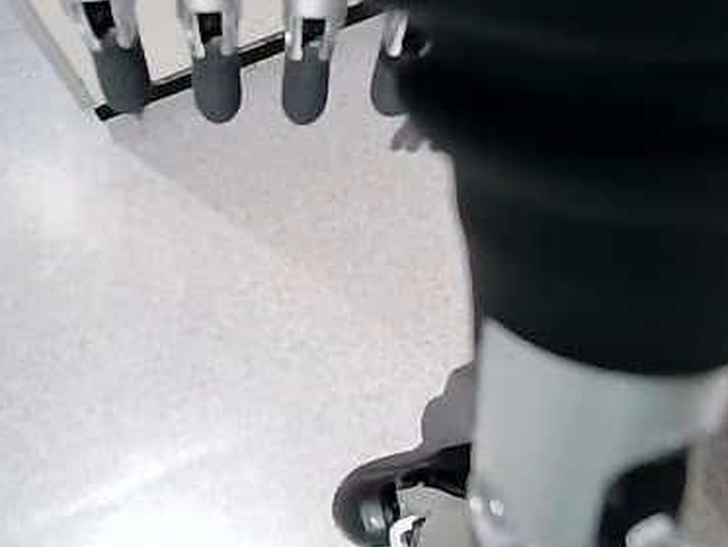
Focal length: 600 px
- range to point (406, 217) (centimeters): 60.7
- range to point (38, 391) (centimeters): 52.6
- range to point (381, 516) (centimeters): 46.2
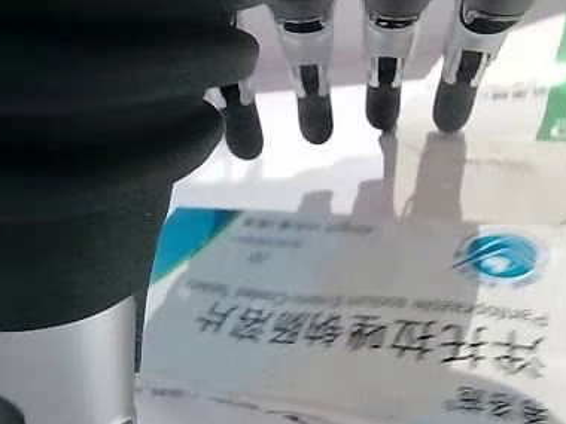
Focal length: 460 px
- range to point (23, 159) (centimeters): 5.2
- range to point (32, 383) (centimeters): 6.6
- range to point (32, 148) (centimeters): 5.2
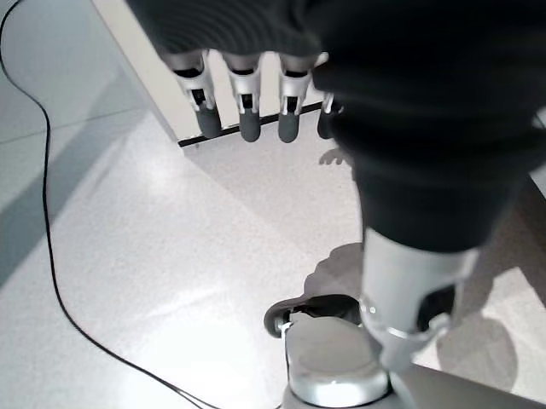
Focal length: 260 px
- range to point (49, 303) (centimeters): 56.2
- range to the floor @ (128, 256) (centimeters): 58.4
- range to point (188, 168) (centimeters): 64.4
